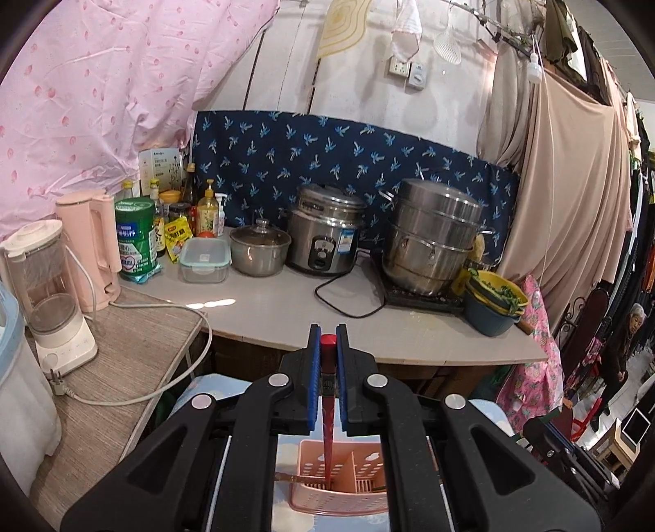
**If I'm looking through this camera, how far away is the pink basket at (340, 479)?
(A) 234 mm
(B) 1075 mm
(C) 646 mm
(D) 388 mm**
A

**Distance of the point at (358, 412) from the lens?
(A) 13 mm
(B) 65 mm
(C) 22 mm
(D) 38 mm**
B

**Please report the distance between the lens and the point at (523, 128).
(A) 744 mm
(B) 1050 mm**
A

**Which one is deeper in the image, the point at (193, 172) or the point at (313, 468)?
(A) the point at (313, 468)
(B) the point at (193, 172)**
B

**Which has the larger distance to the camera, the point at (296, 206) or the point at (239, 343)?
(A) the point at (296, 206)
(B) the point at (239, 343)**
A

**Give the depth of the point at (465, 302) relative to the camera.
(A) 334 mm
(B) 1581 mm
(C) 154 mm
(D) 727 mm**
D

